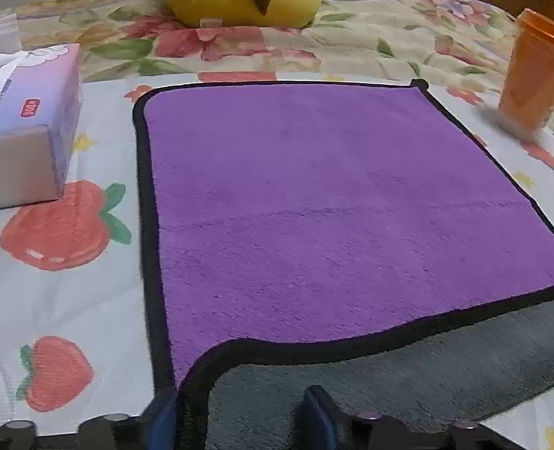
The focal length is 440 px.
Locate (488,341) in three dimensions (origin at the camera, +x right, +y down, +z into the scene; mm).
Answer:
(106, 54, 196)

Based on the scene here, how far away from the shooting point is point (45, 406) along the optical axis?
0.154 meters

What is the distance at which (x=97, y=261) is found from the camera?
0.720 ft

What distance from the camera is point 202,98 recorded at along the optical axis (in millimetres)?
369

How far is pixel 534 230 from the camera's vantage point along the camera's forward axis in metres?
0.293

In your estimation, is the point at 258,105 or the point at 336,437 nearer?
the point at 336,437

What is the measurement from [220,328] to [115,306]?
0.053 meters

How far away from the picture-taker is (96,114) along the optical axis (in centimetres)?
34.2

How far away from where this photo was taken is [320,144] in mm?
329

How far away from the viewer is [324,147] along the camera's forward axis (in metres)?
0.326

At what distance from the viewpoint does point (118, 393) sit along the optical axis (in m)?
0.166

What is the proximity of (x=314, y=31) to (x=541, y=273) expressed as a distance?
0.488m

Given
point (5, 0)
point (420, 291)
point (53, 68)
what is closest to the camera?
point (420, 291)

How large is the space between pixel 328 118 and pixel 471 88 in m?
0.317

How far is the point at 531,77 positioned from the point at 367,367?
37.8 cm

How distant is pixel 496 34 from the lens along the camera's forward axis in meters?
0.863

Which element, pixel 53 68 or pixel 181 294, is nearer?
pixel 181 294

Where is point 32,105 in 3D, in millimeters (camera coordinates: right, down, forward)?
(-144, -78, 232)

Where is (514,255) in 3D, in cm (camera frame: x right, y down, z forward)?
(16.0, 1.5, 26.6)

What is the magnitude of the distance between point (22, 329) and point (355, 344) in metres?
0.154

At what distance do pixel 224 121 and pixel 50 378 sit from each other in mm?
234

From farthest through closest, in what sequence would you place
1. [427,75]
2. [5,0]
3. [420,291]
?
[5,0]
[427,75]
[420,291]

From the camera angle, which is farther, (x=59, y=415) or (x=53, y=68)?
(x=53, y=68)
